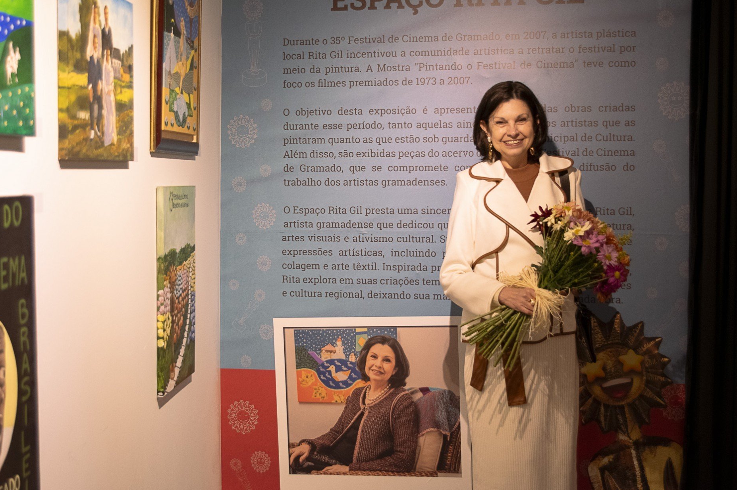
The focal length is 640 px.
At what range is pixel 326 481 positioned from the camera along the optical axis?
10.0 ft

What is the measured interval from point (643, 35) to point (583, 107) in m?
0.40

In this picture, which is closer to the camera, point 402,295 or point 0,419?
point 0,419

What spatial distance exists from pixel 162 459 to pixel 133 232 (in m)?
0.90

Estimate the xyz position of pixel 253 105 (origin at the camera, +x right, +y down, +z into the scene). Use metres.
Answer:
(-0.55, -0.67, 3.04)

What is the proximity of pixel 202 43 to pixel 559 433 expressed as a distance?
2207 mm

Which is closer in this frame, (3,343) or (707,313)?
(3,343)

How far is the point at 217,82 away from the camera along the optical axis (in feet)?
9.84

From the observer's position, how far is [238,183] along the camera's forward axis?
307 cm

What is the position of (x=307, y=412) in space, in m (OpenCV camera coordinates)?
(-0.29, 0.80, 3.06)

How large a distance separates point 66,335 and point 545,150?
2159 millimetres

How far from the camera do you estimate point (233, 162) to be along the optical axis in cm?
307

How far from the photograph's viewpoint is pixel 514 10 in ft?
9.58

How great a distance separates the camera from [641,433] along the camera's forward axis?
2.93 metres

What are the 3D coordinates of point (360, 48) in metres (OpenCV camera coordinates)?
(-0.04, -0.92, 2.99)

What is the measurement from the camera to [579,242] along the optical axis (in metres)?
2.20

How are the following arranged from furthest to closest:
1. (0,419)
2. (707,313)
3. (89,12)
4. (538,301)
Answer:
(707,313) → (538,301) → (89,12) → (0,419)

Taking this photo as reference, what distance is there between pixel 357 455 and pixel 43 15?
229 centimetres

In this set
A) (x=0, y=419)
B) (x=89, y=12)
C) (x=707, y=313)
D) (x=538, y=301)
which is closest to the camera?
(x=0, y=419)

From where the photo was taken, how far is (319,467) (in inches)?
120

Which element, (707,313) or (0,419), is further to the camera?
(707,313)

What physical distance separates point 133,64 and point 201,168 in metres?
0.82

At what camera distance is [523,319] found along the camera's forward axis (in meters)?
2.33
